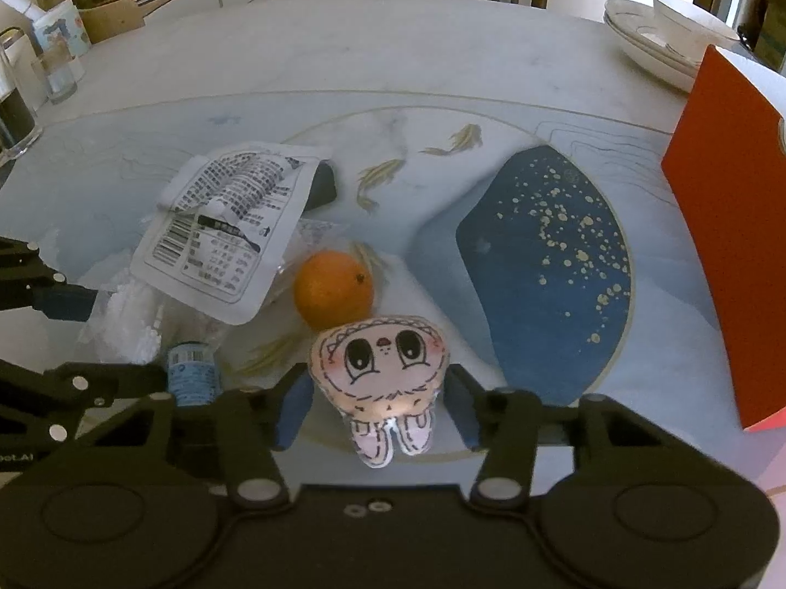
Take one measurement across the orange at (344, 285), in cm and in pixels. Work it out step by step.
Actual size ≈ 3.5 cm
Endpoints: (292, 296), (373, 280)
Size in pixels = √((373 − 292)² + (296 − 280)²) = 83 px
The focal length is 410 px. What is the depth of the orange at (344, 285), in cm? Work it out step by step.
Depth = focal length × actual size / size in pixels = 410 × 3.5 / 83 = 17.3 cm
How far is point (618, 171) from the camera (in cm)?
24.4
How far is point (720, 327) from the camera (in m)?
0.170
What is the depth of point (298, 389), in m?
0.116
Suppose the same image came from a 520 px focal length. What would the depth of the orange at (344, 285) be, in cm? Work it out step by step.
Depth = focal length × actual size / size in pixels = 520 × 3.5 / 83 = 21.9 cm
